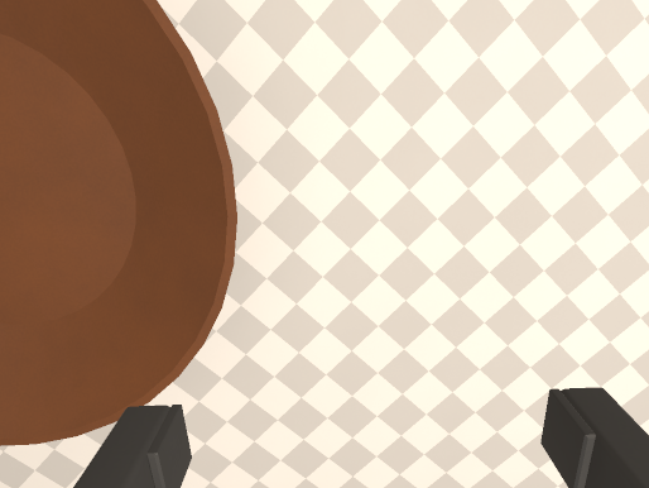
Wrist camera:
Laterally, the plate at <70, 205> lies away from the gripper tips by 3.8 inches to the left.
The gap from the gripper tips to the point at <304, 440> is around 3.8 inches.
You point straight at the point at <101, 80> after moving 3.1 inches to the left and 3.1 inches up.
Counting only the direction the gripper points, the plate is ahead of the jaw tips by 2.7 inches.
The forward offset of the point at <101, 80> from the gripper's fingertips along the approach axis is 2.6 inches.
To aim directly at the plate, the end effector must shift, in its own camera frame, up.
